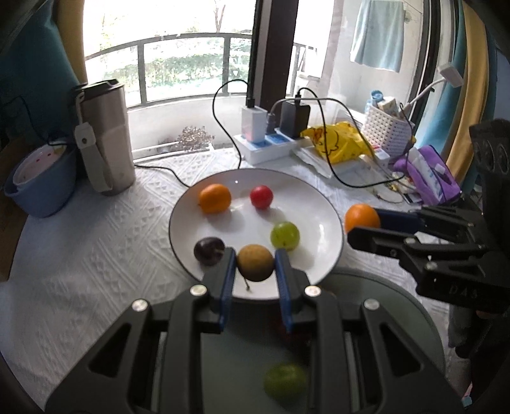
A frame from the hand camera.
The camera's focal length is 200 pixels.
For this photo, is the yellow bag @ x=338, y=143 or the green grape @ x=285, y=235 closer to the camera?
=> the green grape
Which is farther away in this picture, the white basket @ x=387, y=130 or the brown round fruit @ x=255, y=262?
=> the white basket
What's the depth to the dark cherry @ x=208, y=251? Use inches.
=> roughly 6.3 inches
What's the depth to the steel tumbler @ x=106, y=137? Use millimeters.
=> roughly 183 millimeters
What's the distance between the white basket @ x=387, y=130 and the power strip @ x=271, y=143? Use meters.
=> roughly 0.257 meters
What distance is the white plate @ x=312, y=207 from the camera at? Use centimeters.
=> roughly 23.0 centimeters
